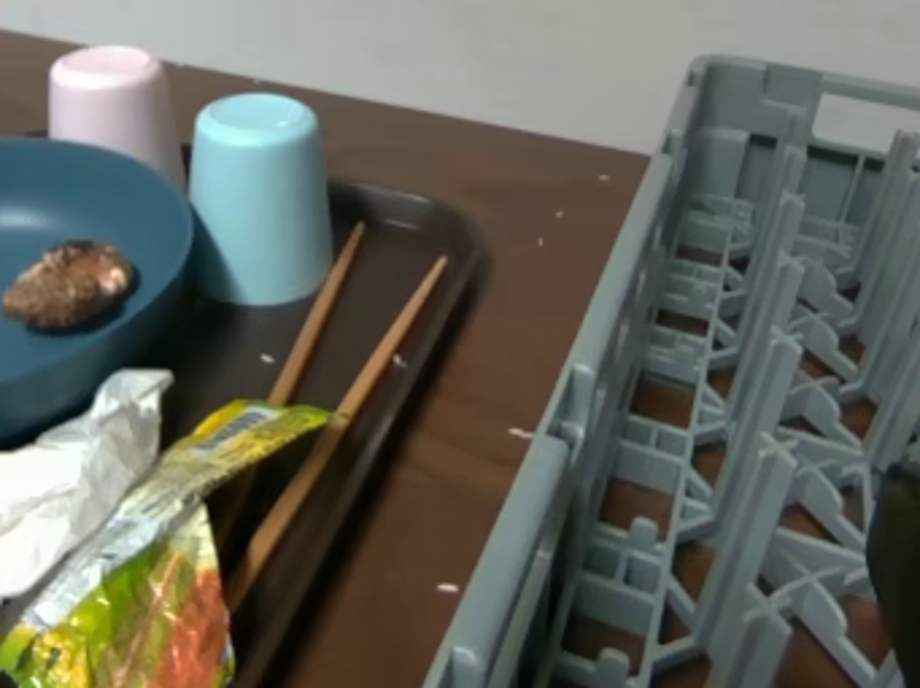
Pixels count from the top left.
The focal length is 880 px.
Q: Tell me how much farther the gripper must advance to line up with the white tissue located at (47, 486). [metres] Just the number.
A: 0.136
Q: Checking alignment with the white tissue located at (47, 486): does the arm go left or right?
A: left
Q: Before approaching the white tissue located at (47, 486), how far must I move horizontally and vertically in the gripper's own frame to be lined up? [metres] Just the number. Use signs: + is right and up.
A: (-0.117, -0.113)
